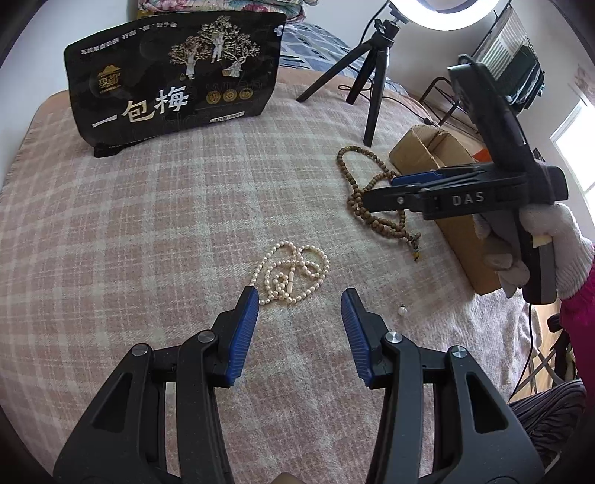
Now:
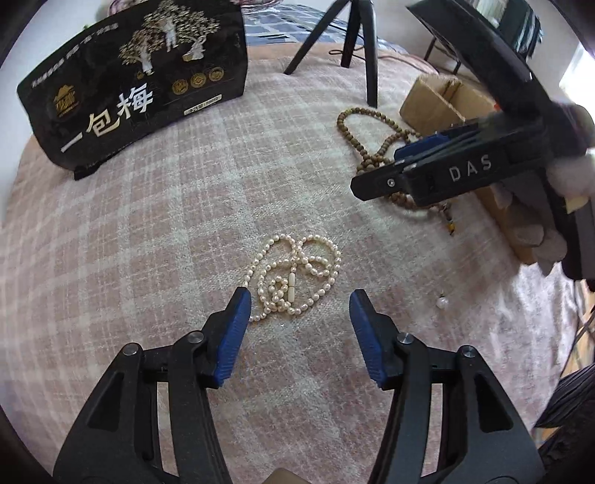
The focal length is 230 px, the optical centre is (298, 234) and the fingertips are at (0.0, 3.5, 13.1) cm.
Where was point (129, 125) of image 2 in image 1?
[161, 119]
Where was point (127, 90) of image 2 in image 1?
[168, 87]
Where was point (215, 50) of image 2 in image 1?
[251, 72]
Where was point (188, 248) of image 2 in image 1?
[210, 240]
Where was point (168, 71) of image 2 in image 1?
[208, 81]
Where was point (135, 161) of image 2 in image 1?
[162, 154]
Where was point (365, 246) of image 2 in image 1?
[347, 259]
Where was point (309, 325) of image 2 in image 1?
[301, 313]
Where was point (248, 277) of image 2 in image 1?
[258, 270]
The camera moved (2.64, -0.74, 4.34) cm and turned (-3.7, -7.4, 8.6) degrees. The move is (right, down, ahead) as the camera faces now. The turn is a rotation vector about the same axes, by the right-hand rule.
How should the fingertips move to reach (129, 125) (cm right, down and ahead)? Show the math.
Match in image 1: (161, 119)
Lens distortion: too large to triangulate
Depth by eye ≈ 16.2 cm
Right of the camera ≈ -16.8 cm
Down from the camera ≈ -10.9 cm
From the fingertips = (right, down, depth) - fingertips = (-16.8, -10.9, 16.2) - (0.0, 3.5, 13.1) = (-16.8, -14.4, 3.1) cm
Between the fingers? no
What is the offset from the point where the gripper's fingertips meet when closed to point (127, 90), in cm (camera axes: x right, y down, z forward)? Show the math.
Match in image 1: (168, 87)
Lens distortion: too large to triangulate
Depth by eye ≈ 13.6 cm
Right of the camera ≈ -15.9 cm
Down from the camera ≈ -13.5 cm
From the fingertips = (right, down, depth) - fingertips = (-15.9, -13.5, 13.6) - (0.0, 3.5, 13.1) = (-15.9, -17.0, 0.5) cm
Between the fingers? no
